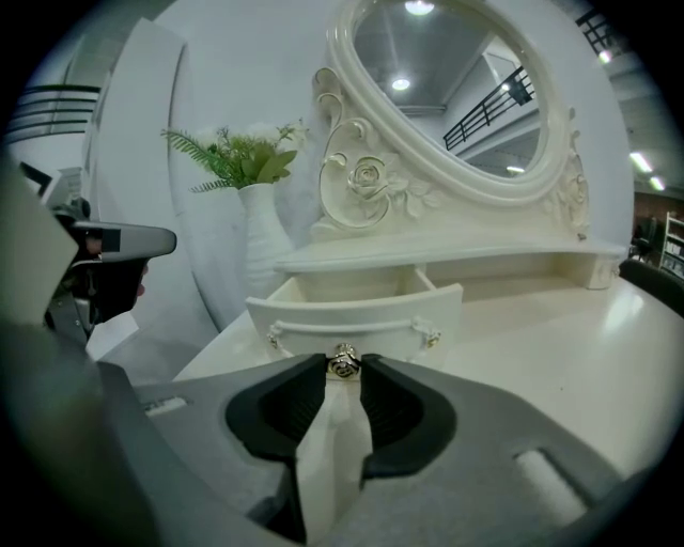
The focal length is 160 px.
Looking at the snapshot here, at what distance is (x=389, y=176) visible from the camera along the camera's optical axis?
23.7 cm

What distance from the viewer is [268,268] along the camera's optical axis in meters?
0.224

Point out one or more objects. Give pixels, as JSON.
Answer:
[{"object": "small metal knob", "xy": [342, 362]}, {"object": "dressing table", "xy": [556, 322]}, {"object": "mirror", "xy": [449, 87]}, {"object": "drawer", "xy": [358, 315]}]

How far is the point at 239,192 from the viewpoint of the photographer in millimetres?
205

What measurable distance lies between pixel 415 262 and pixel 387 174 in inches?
6.85

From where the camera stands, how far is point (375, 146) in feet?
0.727

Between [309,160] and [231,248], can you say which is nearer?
[309,160]

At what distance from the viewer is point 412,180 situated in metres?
0.233

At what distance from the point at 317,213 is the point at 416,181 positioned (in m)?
0.192

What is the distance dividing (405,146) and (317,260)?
8.82 inches

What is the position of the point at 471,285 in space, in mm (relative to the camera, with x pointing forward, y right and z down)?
(224, 213, 23)

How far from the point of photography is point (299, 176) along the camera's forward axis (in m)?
0.294

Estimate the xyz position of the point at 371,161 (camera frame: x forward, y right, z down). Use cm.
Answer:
(22.3, 4.5, -17.4)

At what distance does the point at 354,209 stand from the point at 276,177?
0.486 ft

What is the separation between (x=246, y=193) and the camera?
205mm

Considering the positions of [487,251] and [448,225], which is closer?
[487,251]

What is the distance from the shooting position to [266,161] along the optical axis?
191 mm

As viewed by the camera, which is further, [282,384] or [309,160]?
[309,160]
